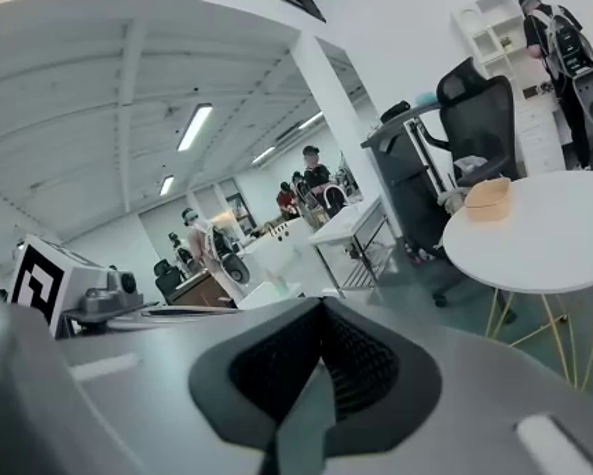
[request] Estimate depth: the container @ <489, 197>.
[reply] Close to 461 millimetres.
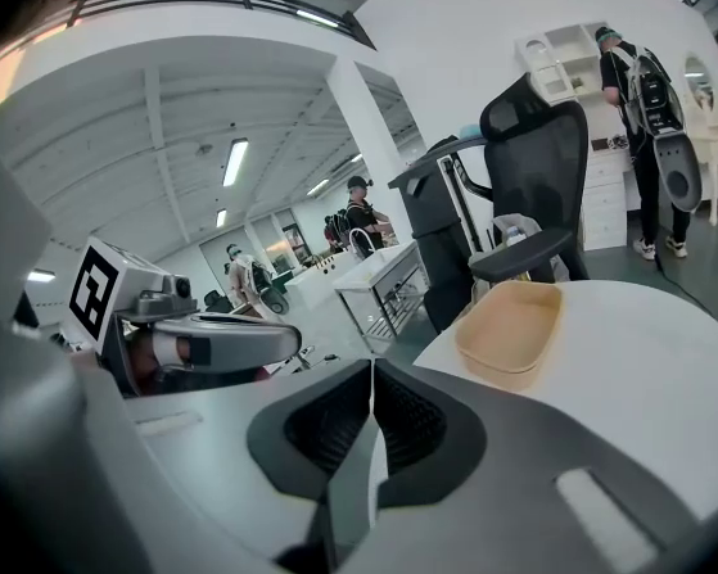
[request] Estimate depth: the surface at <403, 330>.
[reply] Close to 1500 millimetres.
